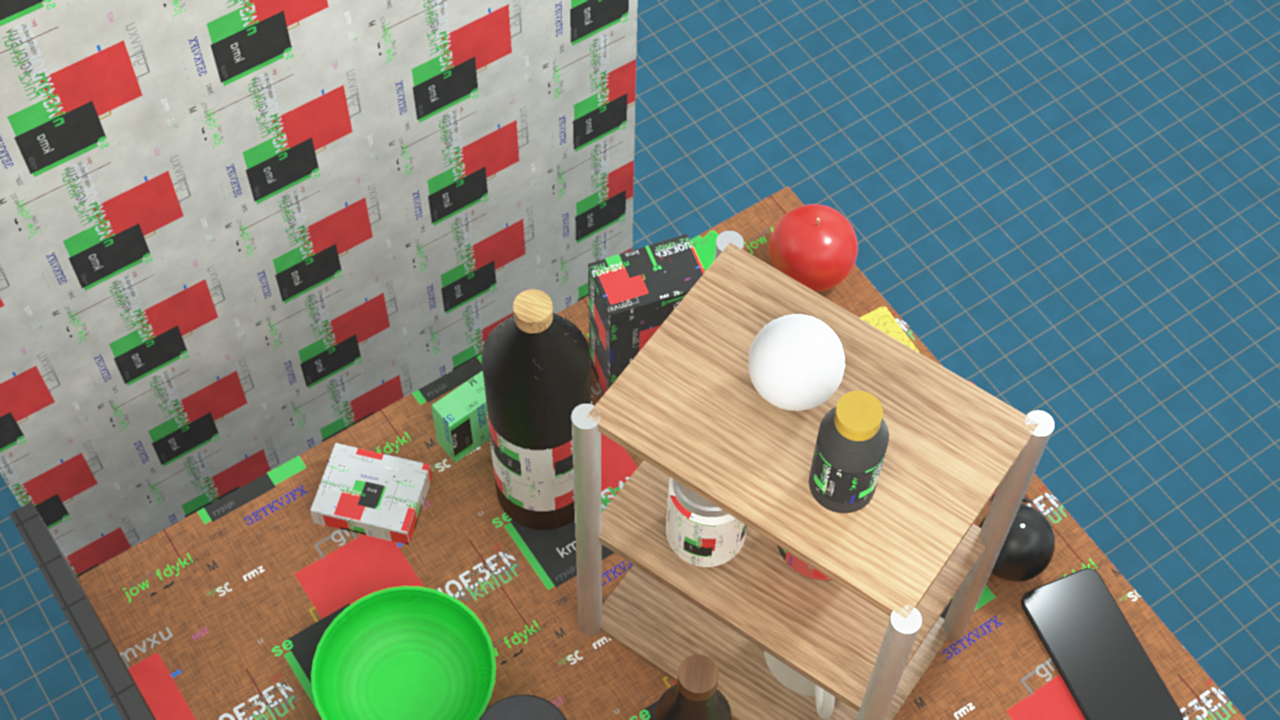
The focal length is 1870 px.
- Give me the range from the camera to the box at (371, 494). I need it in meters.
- 1.67 meters.
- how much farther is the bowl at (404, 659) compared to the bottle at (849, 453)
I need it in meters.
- 0.41 meters.
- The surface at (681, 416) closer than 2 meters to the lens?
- Yes.
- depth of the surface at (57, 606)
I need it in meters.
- 2.36 meters.
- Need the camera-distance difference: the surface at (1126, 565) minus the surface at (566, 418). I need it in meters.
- 0.89 meters.
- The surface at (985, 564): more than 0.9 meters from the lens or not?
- Yes.
